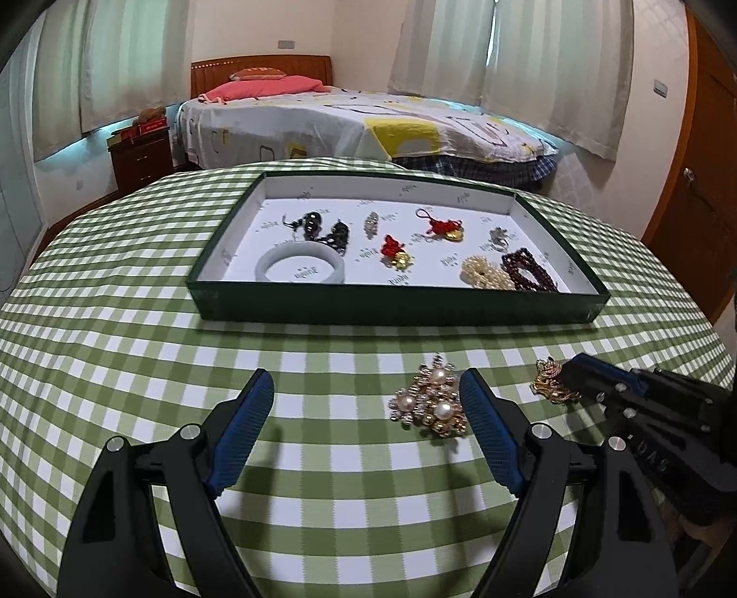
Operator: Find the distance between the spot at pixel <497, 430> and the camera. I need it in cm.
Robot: I'd estimate 7.6 cm.
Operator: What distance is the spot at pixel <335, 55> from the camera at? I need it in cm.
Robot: About 203.6 cm from the camera.
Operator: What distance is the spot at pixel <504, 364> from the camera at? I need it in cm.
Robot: Its depth is about 17.2 cm.
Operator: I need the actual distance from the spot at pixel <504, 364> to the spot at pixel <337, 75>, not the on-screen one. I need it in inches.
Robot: 117.4 in or so.
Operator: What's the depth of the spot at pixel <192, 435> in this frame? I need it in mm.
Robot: That's 67 mm.
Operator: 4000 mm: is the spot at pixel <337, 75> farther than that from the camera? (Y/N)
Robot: N
